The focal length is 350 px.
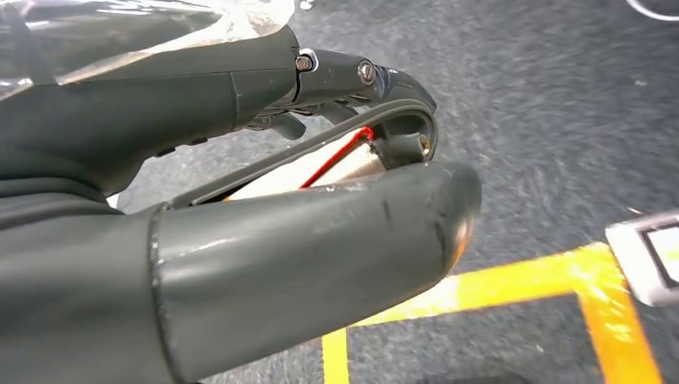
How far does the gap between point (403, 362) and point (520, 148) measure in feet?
1.41

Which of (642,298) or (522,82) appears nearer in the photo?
(642,298)

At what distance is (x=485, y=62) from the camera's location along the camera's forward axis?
70.1cm

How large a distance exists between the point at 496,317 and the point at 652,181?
0.993ft

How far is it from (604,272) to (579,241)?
0.173 ft

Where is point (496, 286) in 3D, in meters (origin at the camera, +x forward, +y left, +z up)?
(0.562, -0.256, -0.158)

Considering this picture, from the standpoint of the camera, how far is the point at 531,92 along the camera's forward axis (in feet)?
2.07

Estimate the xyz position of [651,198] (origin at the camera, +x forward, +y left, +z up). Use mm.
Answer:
(494, -450, -13)

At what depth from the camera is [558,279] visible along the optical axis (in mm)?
518

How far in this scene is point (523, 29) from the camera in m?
0.69

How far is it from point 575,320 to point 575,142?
0.926 ft

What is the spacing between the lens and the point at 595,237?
512 millimetres

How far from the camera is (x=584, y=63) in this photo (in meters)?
0.60

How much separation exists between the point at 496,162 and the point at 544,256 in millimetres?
181

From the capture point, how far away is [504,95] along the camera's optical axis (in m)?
0.66

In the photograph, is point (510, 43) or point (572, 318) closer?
point (572, 318)

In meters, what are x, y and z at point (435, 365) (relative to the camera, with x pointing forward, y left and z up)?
(0.568, -0.159, -0.291)

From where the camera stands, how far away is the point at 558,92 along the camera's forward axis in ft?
1.99

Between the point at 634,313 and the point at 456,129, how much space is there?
0.40 meters

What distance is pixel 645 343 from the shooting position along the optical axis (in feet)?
1.47
